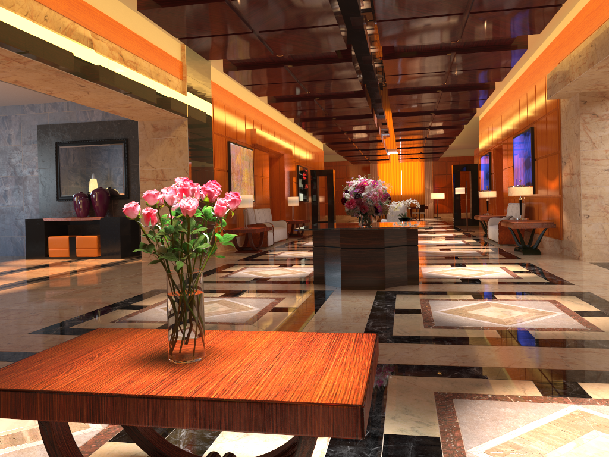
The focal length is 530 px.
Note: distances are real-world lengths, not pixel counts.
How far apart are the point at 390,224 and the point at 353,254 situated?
0.77 metres

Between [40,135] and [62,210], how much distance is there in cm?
180

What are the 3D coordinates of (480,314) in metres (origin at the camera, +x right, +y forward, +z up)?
(1.59, 4.74, -0.96)

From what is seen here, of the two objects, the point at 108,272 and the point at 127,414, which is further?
the point at 108,272

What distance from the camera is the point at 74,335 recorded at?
4315mm

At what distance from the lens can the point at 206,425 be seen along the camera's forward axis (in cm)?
137

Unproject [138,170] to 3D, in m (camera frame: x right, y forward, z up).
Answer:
(-3.63, 11.51, 0.81)

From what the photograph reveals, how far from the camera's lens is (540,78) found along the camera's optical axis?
35.7 feet

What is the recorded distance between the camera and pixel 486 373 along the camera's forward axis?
10.3 feet

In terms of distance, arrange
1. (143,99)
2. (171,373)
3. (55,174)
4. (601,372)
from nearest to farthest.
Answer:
1. (171,373)
2. (601,372)
3. (143,99)
4. (55,174)

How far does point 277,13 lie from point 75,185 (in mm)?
7547

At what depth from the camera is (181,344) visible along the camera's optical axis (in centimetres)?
167

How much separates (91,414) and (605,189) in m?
8.96

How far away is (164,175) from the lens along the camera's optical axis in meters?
10.3

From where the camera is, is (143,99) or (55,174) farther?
(55,174)

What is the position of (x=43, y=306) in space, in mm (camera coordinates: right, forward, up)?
(-2808, 5662, -1067)

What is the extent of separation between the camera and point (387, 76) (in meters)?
9.44

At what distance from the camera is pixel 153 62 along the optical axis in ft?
29.5

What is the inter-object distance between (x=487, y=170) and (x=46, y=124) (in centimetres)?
1324

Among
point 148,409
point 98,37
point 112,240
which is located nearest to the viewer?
point 148,409

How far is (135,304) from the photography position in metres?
5.63

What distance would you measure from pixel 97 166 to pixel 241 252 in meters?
3.74

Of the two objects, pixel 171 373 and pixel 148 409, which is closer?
pixel 148 409
